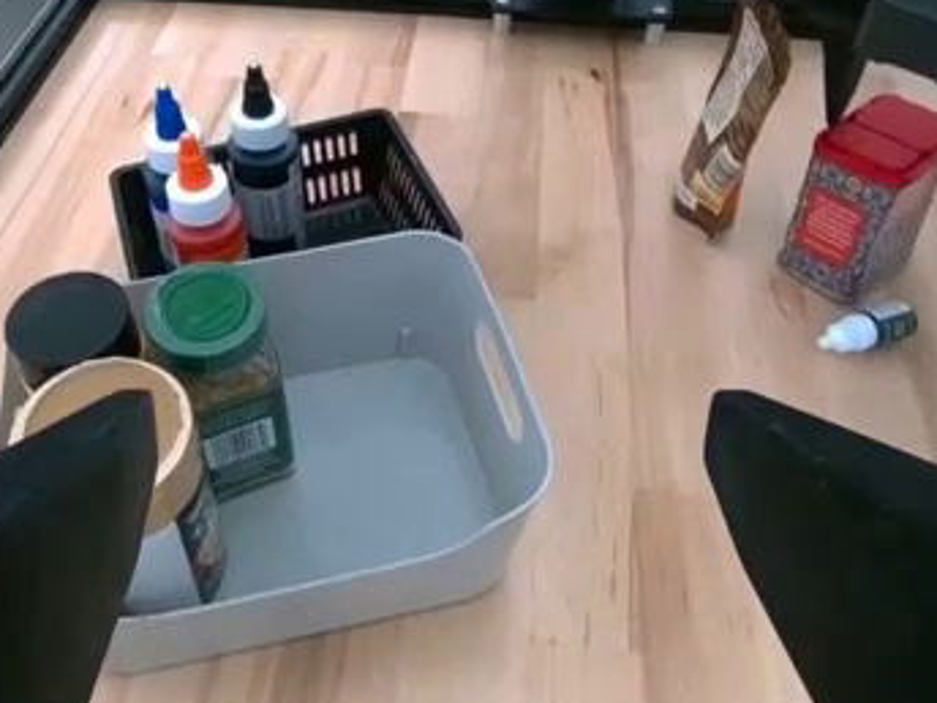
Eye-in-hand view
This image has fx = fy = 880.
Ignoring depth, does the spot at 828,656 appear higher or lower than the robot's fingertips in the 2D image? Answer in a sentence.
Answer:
The spot at 828,656 is lower in the 2D image.
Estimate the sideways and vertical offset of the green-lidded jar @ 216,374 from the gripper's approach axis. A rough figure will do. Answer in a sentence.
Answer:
The gripper should go 6 cm to the left and 8 cm down.
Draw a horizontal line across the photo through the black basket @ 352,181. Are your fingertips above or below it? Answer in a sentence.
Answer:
The fingertips appear below the black basket @ 352,181 in the photo.
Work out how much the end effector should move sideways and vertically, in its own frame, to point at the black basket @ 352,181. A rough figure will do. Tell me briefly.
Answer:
It's 2 cm to the left and 6 cm down.
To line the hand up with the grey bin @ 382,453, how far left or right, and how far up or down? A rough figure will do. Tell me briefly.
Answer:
Just 0 cm to the left and 15 cm down.
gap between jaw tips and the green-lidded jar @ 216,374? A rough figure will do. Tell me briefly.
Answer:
About 22 cm straight-line.
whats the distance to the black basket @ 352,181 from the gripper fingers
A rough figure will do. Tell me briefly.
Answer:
I'd put it at 40 cm.
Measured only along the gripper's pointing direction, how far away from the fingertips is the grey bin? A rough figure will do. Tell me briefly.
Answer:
Looks like 25 cm.
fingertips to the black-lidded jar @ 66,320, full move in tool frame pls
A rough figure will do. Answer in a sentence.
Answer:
You'd move 11 cm to the left, 6 cm down and 19 cm forward.
